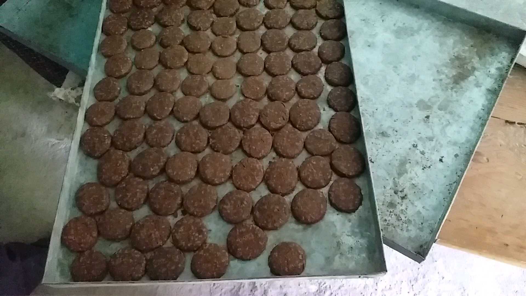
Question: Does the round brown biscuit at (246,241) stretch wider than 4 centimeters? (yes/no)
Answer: Yes.

